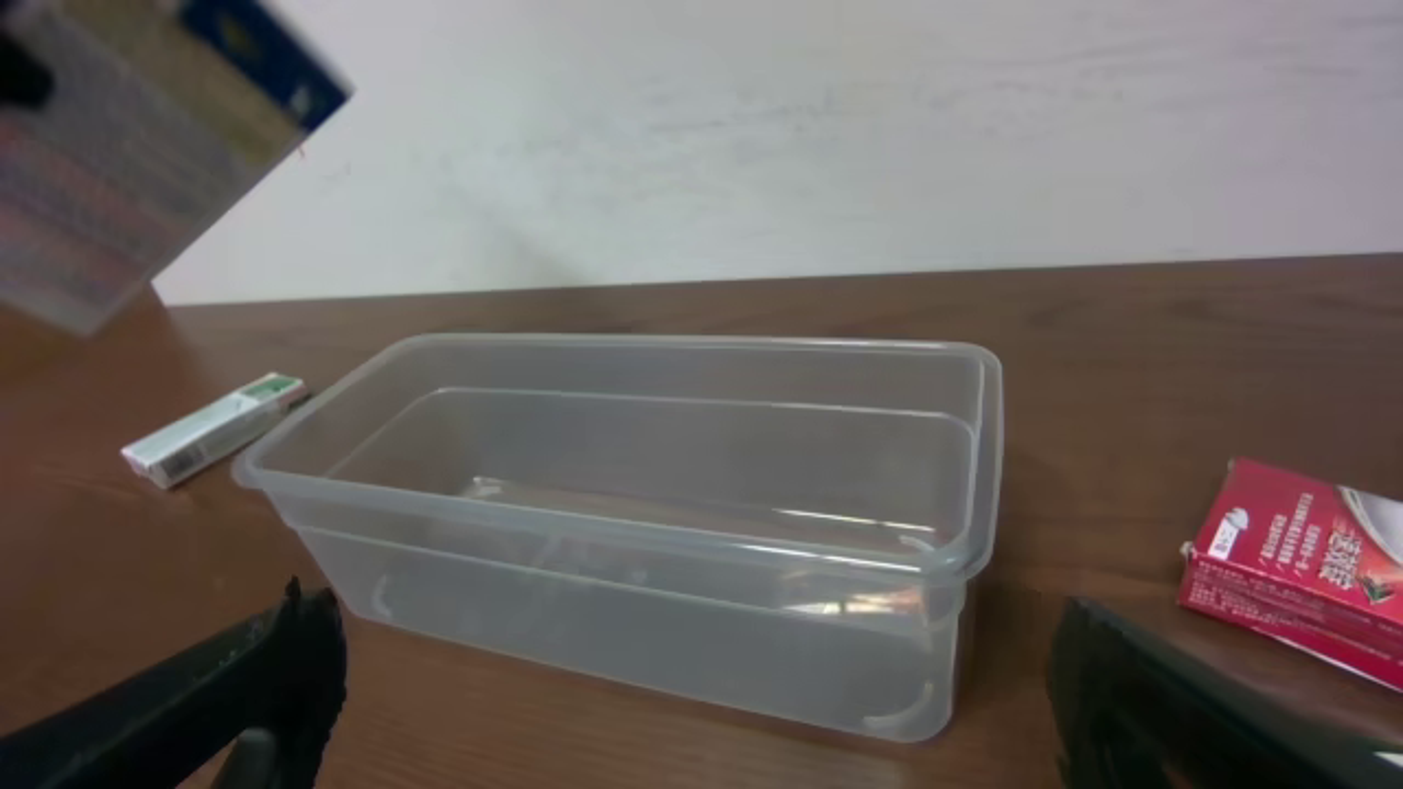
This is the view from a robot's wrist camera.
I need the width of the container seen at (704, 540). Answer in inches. About 6.1 inches.
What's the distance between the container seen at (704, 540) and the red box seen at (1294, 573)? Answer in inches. About 8.2 inches.
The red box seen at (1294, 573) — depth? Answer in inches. About 9.7 inches.
